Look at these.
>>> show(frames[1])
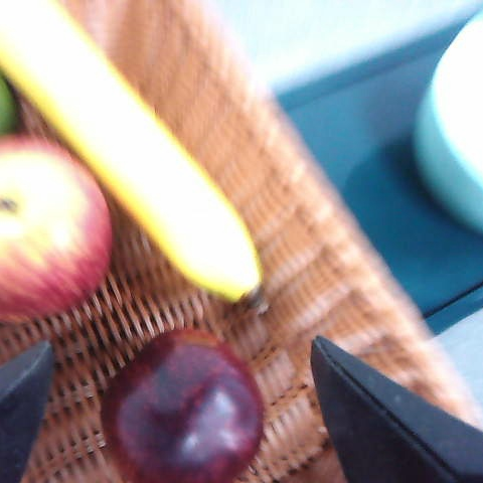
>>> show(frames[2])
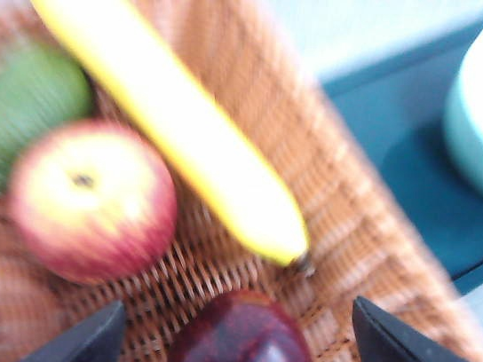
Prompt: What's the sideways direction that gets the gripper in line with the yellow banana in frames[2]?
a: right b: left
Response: b

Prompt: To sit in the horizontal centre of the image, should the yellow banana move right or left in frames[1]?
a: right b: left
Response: a

